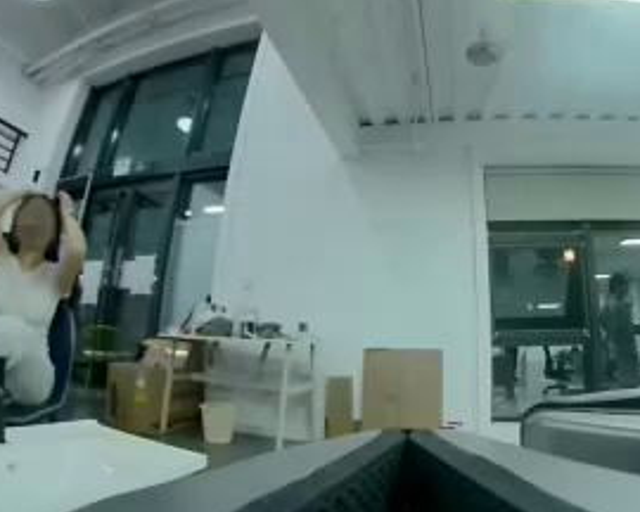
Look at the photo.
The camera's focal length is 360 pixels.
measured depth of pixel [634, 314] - 215.7 cm.
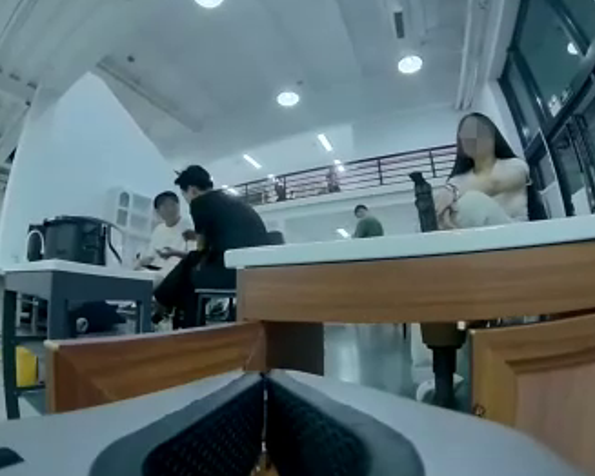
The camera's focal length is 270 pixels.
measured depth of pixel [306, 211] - 676.1 cm.
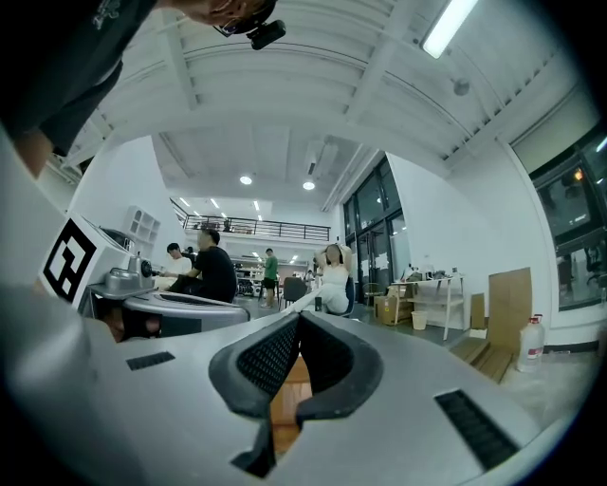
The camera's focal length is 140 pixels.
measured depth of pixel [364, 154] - 397.5 cm.
